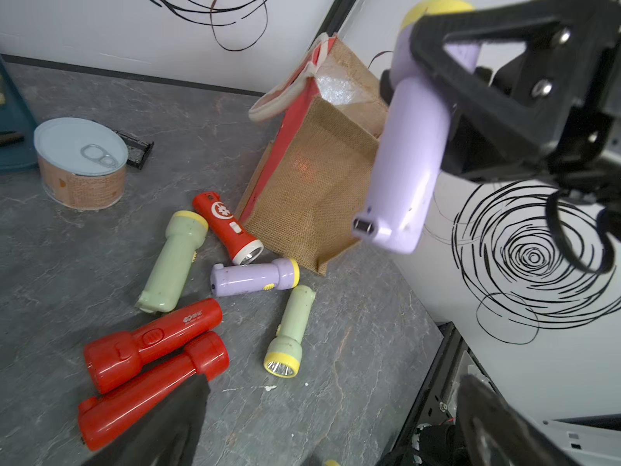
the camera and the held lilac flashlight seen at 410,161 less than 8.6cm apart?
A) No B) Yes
A
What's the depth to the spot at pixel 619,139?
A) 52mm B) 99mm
B
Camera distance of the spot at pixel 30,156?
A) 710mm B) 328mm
B
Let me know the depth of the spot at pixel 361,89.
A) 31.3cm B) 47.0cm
B
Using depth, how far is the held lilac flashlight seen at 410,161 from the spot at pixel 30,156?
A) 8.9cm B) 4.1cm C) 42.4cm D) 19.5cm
C
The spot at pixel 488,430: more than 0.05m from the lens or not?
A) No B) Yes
B
